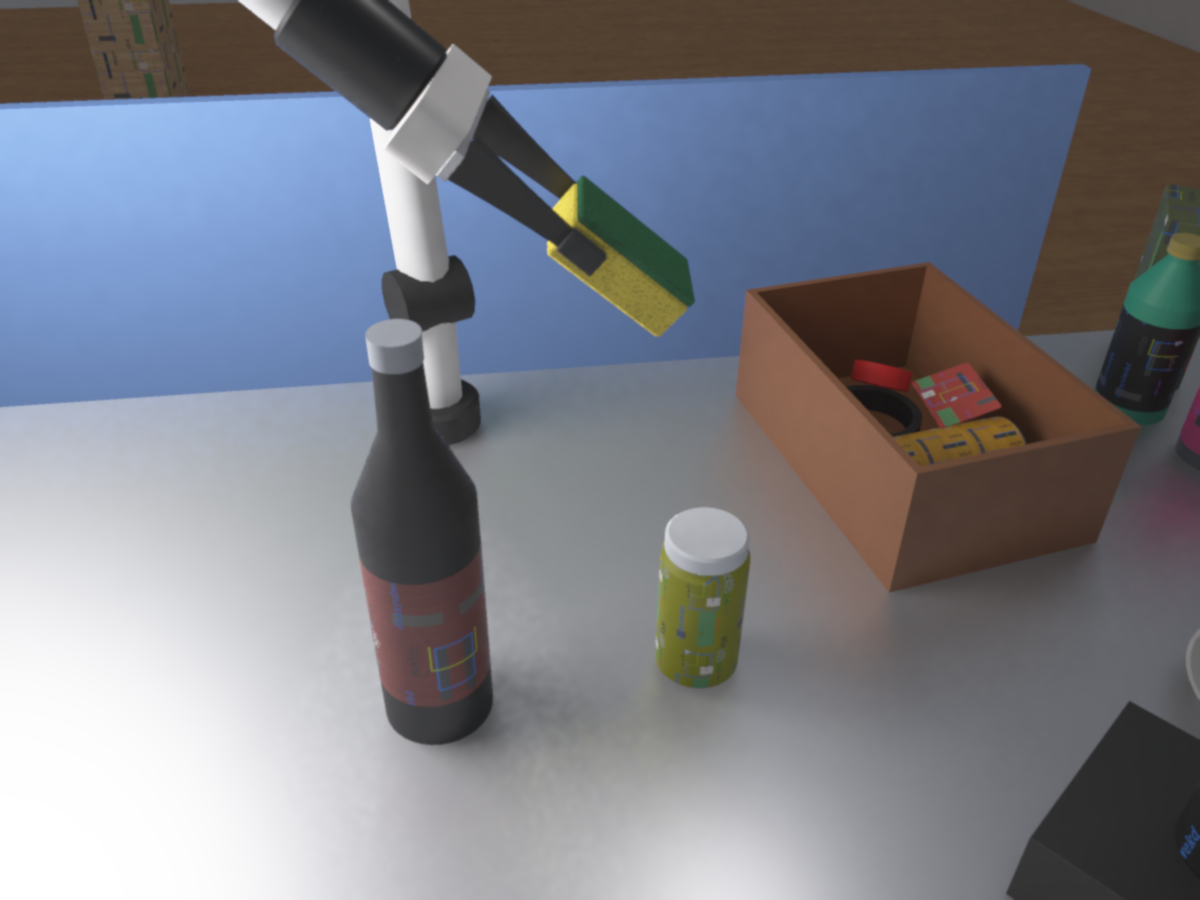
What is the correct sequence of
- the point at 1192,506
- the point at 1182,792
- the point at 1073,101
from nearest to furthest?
the point at 1182,792, the point at 1192,506, the point at 1073,101

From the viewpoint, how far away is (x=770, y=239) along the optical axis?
4.678 ft

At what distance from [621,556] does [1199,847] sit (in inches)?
17.68

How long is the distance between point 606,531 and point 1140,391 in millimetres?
542

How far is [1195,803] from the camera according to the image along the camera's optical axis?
1.873ft

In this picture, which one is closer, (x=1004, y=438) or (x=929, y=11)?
(x=1004, y=438)

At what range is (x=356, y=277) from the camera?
1.372 m

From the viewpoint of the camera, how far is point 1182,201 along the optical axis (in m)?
1.032

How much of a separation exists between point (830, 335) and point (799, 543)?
0.865ft

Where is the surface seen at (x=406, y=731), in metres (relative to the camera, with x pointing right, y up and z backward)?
(-0.132, -0.192, -0.712)

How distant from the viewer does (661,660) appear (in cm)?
75.4

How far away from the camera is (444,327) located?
3.067 feet

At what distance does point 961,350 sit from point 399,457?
0.630 metres

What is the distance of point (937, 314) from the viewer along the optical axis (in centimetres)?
103.6

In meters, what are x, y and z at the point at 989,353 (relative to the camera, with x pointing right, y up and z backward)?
(0.361, 0.089, -0.969)

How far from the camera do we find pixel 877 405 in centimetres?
103.4

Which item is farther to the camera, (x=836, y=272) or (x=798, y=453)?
(x=836, y=272)
